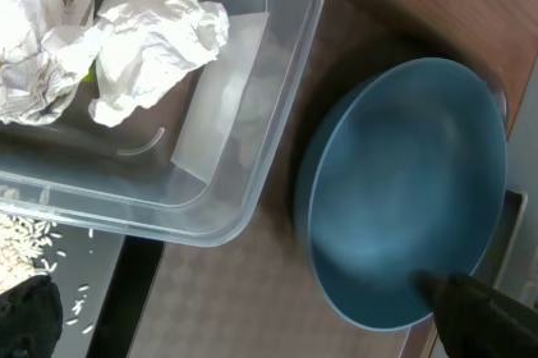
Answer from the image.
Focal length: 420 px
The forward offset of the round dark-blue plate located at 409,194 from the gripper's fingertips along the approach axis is twenty-four centimetres.
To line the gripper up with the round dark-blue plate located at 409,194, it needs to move fourteen centimetres right.
